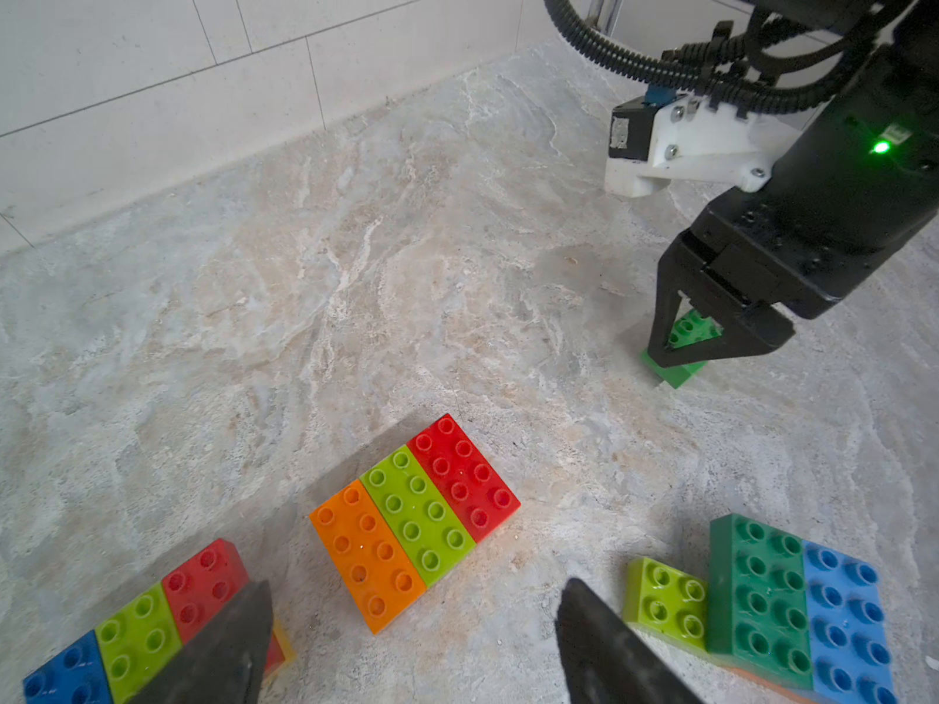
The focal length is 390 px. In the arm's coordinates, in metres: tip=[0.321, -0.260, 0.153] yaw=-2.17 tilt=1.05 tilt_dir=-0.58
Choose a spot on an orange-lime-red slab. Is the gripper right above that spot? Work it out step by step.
Orange-lime-red slab: pixel (414, 518)
Spot straight below the gripper: (421, 621)
Error right in the picture: about -0.003 m
Error up in the picture: about 0.040 m
Picture right, in the arm's axes = (cos(yaw), sin(yaw)) = (cos(-2.17), sin(-2.17)) = (-0.564, -0.826)
Picture up, in the arm's axes = (-sin(yaw), cos(yaw)) = (0.826, -0.564)
Move = error right * picture right + error up * picture up = -0.003 * (-0.564, -0.826) + 0.040 * (0.826, -0.564) = (0.035, -0.020) m
New position = tip + move = (0.321, -0.260) + (0.035, -0.020) = (0.356, -0.280) m
Distance to move = sqrt(0.035^2 + (-0.020)^2) = 0.040 m
Lined up (within 0.02 m)? 0.040 >= 0.02, so no
